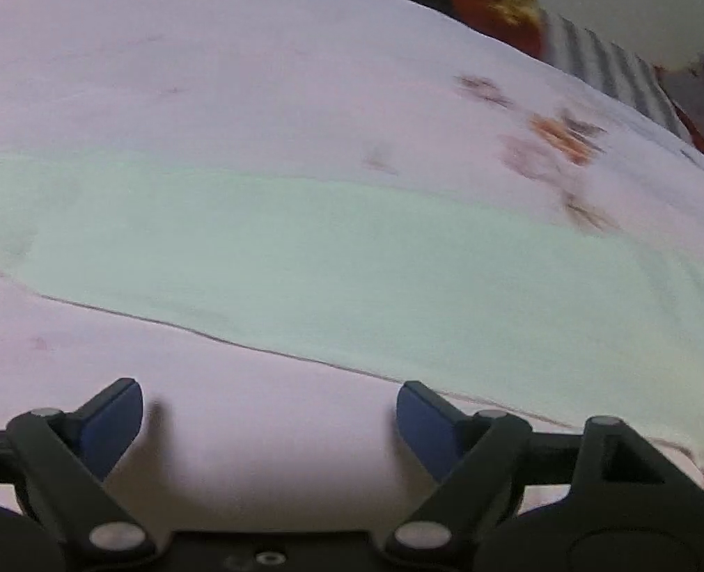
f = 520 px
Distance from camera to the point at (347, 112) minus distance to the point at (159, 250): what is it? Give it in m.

around 0.096 meters

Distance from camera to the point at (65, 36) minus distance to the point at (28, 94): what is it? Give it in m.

around 0.045 meters

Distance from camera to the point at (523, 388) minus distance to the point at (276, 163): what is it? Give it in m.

around -0.042 meters

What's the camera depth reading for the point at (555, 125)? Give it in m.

around 0.359 meters

